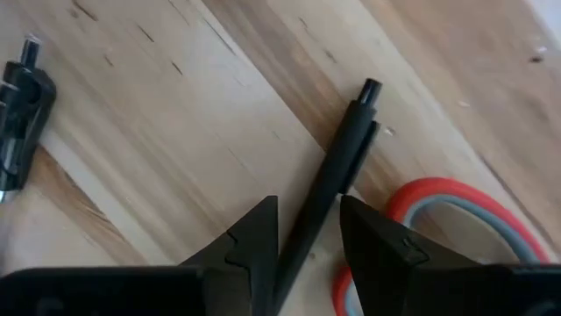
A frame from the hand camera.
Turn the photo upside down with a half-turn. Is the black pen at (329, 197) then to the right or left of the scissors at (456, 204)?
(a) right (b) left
a
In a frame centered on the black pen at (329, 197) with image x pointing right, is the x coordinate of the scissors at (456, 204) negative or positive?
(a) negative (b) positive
b
